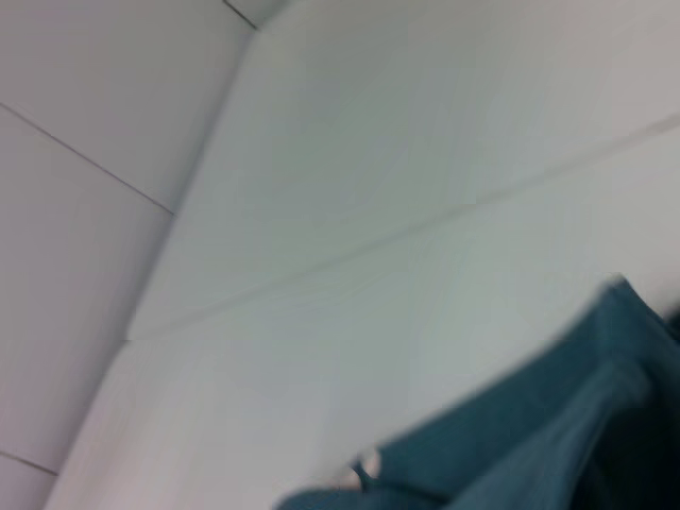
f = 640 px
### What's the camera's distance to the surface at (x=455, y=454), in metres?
about 0.329 m

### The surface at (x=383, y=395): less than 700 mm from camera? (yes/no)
yes

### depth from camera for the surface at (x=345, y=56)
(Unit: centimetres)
about 74.1 cm

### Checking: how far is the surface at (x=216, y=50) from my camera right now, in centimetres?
about 107.4 cm

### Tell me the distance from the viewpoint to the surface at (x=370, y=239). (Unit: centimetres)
about 50.1 cm

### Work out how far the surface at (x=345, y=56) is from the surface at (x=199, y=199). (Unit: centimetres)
about 30.0 cm

